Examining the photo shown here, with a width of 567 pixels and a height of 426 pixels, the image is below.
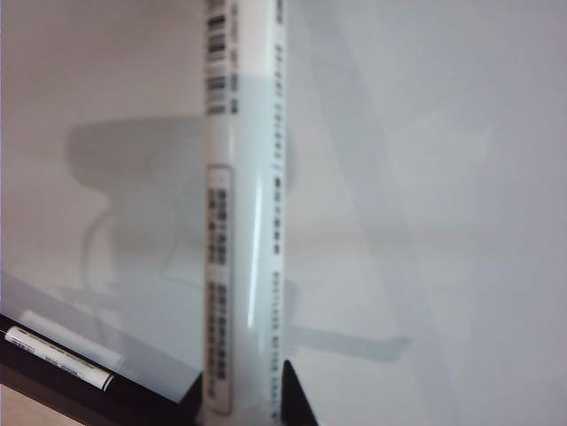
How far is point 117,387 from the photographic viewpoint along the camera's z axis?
0.381m

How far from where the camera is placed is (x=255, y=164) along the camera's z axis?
7.5 cm

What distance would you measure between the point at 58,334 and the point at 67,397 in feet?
0.201

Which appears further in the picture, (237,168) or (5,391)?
(5,391)

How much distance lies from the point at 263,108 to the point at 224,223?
2.3cm

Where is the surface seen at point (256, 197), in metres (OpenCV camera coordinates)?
(-0.006, -0.003, 0.075)

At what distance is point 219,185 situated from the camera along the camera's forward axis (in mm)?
74

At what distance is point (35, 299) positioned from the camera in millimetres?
354

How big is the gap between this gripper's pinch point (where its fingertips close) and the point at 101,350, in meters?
0.327

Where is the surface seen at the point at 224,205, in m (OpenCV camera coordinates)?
(-0.012, -0.001, 0.074)

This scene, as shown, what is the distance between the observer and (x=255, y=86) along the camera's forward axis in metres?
0.075

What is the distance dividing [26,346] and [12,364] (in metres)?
0.019

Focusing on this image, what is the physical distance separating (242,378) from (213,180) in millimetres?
37

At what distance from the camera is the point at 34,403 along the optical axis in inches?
14.78

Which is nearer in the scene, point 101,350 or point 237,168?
point 237,168

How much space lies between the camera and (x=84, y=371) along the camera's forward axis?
1.241ft

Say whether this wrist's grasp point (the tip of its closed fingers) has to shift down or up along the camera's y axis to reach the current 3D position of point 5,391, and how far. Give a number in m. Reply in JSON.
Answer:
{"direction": "down", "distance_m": 0.132}

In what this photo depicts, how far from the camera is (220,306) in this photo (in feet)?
0.245

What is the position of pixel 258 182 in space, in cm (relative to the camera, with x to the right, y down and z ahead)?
(-0.6, -0.5, 7.5)

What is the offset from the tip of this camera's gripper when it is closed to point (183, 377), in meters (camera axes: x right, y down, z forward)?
(-0.084, 0.109, 0.261)

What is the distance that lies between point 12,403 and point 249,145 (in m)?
0.442

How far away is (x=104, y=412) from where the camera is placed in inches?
14.92

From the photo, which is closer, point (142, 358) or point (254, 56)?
point (254, 56)
